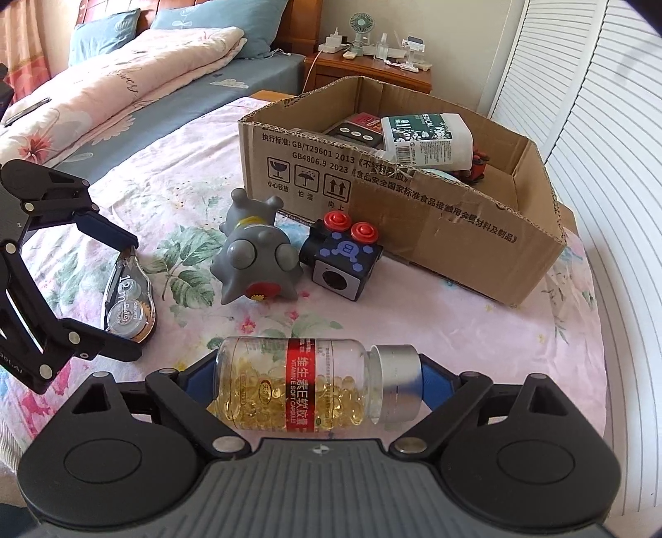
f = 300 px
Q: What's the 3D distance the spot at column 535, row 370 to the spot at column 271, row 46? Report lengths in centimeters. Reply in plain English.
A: The distance from the spot at column 535, row 370 to the spot at column 271, row 46 is 143.2 cm.
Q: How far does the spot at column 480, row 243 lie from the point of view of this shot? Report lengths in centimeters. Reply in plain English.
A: In this image, the depth of the spot at column 480, row 243 is roughly 18.6 cm.
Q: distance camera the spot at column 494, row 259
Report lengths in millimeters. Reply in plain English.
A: The spot at column 494, row 259 lies at roughly 189 mm from the camera.
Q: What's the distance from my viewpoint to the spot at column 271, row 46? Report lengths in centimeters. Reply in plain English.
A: From the viewpoint of this photo, the spot at column 271, row 46 is 103.3 cm away.
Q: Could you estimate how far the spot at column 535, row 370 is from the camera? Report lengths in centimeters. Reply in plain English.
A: Looking through the camera, the spot at column 535, row 370 is about 18.0 cm away.
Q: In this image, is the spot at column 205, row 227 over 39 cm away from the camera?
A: no
